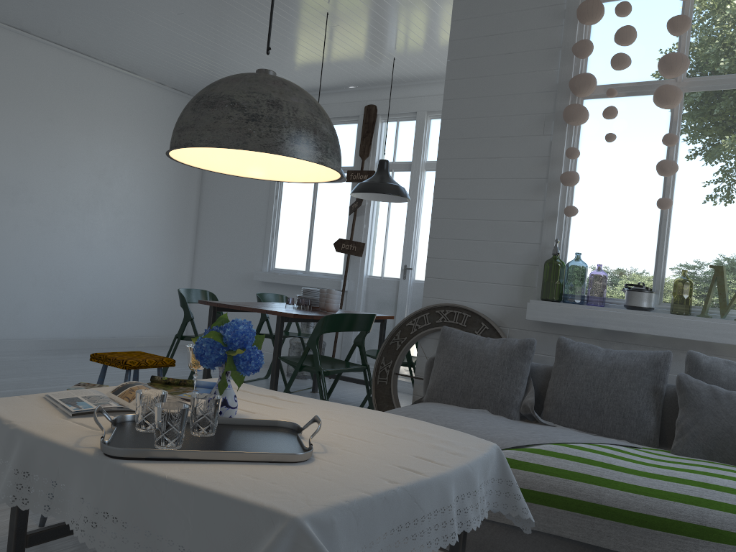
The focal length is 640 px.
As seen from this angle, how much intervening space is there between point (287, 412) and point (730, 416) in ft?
7.03

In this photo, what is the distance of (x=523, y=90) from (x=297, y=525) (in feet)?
12.4

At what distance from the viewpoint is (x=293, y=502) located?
1.47 m

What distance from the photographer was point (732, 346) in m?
3.67

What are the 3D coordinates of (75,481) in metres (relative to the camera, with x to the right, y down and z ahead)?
(-0.78, 0.52, 1.71)

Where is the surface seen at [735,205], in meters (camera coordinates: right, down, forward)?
(2.16, -0.48, 3.75)

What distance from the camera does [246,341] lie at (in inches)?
83.0

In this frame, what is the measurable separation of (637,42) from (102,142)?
21.7ft

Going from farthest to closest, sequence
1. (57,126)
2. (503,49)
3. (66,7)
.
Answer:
(57,126) → (66,7) → (503,49)

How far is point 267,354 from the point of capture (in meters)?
8.70

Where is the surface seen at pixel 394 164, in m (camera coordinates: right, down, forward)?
(0.33, -1.50, 7.80)

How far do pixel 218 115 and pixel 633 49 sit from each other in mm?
3235

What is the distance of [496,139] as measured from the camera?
4524 mm

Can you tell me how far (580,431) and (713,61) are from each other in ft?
7.78

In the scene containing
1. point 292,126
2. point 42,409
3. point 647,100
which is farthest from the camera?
point 647,100

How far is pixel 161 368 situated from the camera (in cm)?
446

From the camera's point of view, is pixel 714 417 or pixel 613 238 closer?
pixel 714 417

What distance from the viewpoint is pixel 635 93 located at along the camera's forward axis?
408cm

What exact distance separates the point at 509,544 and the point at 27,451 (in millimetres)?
2013

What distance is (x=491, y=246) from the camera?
4.51 meters

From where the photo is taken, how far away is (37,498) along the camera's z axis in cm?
178

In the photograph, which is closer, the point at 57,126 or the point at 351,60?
the point at 351,60

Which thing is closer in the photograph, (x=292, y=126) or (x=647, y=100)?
(x=292, y=126)
